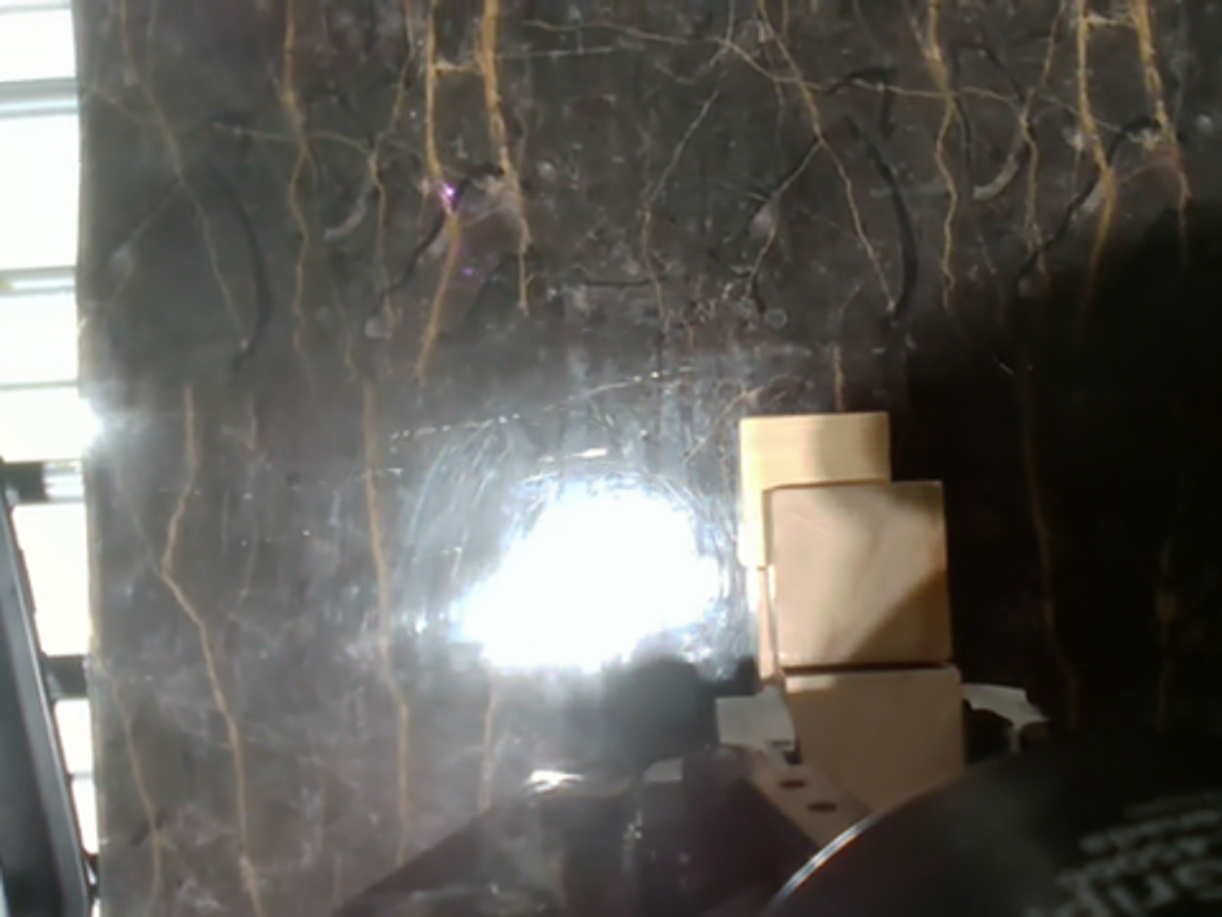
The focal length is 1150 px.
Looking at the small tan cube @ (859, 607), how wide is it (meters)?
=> 0.030 meters.
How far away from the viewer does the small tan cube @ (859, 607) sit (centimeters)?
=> 19.5 centimeters.
